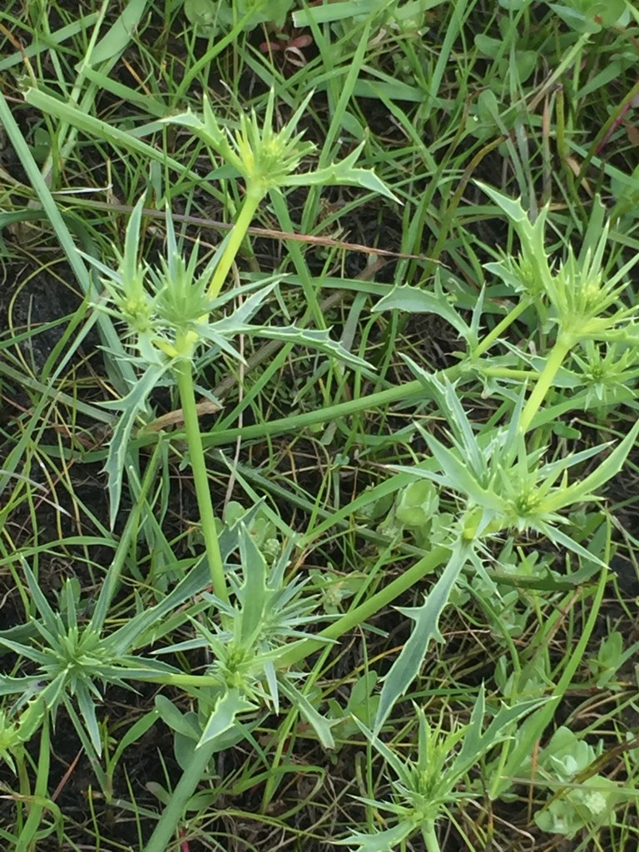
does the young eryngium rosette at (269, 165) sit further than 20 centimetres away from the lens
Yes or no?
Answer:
yes
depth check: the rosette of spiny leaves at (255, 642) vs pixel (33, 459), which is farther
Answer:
pixel (33, 459)
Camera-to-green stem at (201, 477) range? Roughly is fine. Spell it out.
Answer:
thirty-eight centimetres
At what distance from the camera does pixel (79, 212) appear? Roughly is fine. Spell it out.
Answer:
forty-eight centimetres
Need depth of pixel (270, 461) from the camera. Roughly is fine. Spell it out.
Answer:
forty-eight centimetres
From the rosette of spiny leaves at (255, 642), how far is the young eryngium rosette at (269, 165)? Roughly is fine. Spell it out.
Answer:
thirteen centimetres
